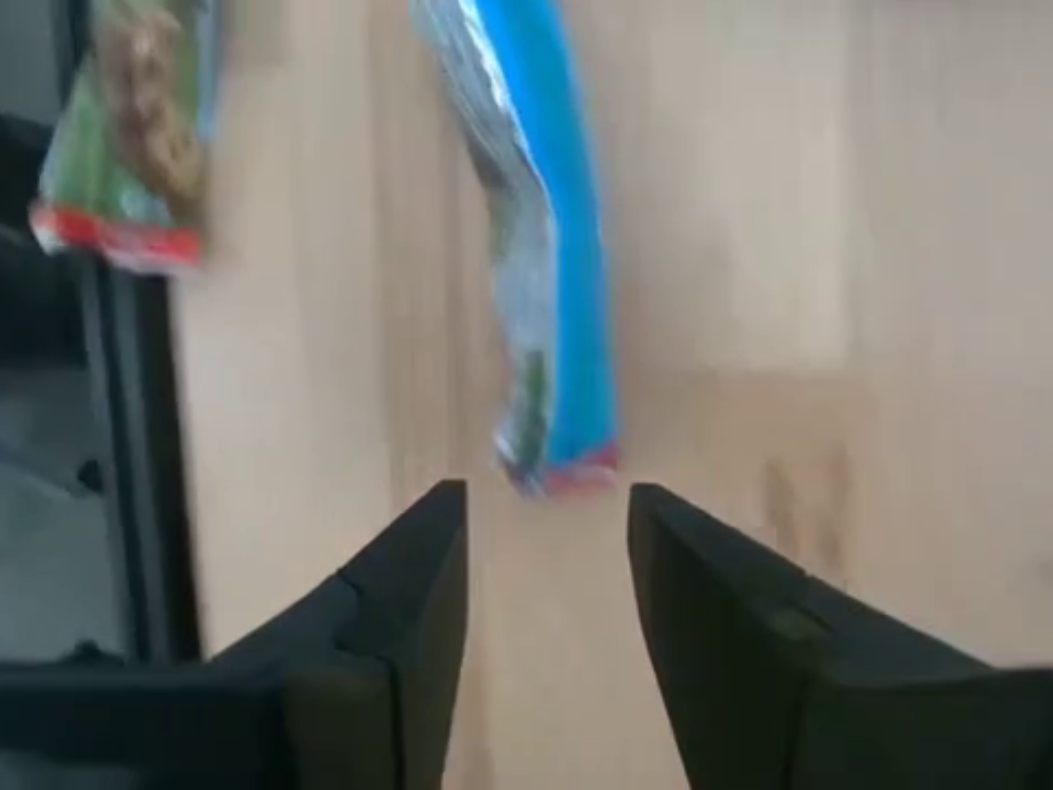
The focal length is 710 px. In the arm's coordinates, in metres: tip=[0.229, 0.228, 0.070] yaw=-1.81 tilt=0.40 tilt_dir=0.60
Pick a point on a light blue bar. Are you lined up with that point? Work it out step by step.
Light blue bar: pixel (529, 286)
Going straight down, the gripper lands at: (614, 452)
Error right in the picture ~ -0.018 m
Error up in the picture ~ 0.037 m
Picture right, in the arm's axes = (cos(yaw), sin(yaw)) = (cos(-1.81), sin(-1.81)) = (-0.237, -0.972)
Picture up, in the arm's axes = (-sin(yaw), cos(yaw)) = (0.972, -0.237)
Move = error right * picture right + error up * picture up = -0.018 * (-0.237, -0.972) + 0.037 * (0.972, -0.237) = (0.040, 0.009) m
Target = tip + move = (0.229, 0.228) + (0.040, 0.009) = (0.269, 0.237) m
Length of the move = sqrt(0.040**2 + 0.009**2) = 0.041 m
Lined up (within 0.02 m)? 0.041 >= 0.02, so no
